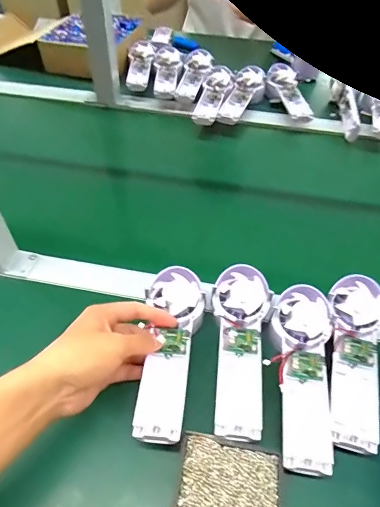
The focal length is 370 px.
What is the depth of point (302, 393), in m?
0.351
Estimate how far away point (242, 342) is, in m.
0.371
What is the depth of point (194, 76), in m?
0.766
